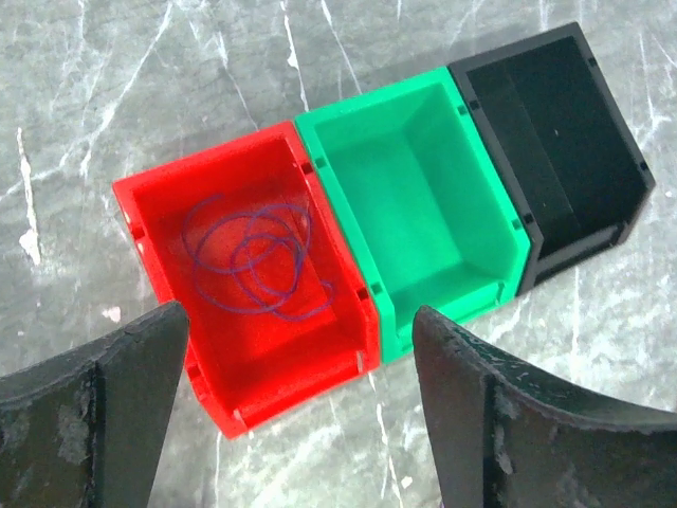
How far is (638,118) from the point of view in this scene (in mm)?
461

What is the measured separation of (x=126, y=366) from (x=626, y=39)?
1.833 feet

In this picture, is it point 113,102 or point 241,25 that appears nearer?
point 113,102

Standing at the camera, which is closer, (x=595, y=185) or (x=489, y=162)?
(x=489, y=162)

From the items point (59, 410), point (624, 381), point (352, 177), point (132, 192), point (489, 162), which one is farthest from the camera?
point (624, 381)

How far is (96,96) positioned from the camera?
0.35 metres

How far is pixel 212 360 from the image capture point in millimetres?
317

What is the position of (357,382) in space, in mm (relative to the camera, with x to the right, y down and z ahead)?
(14, 102, 363)

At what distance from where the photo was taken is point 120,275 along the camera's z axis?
13.19 inches

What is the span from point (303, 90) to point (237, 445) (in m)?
0.29

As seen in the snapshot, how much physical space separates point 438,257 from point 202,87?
0.793ft

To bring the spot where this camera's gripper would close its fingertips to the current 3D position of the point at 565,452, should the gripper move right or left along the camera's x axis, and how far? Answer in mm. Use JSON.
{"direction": "right", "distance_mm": 42}

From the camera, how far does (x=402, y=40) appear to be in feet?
1.35

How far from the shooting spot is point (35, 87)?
34.0 cm

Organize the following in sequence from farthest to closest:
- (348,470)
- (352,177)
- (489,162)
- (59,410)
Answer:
1. (352,177)
2. (348,470)
3. (489,162)
4. (59,410)

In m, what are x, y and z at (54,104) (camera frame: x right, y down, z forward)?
(-0.220, -0.116, 0.342)

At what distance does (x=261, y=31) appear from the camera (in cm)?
38.7

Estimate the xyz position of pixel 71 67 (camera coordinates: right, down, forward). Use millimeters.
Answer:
(-211, -147, 348)

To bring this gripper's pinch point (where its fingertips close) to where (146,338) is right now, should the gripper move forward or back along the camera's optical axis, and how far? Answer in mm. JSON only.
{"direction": "back", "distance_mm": 38}

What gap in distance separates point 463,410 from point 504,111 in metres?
0.39

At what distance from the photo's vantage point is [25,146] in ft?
1.09

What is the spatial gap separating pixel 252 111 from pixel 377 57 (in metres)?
0.12

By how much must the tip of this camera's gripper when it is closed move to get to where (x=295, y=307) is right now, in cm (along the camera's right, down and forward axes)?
(-2.1, 2.4, 21.0)

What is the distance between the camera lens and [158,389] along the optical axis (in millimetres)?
119

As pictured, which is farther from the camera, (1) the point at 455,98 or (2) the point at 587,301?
(2) the point at 587,301

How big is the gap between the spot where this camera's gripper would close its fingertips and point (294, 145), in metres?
0.17

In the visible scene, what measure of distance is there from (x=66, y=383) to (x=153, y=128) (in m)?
0.32
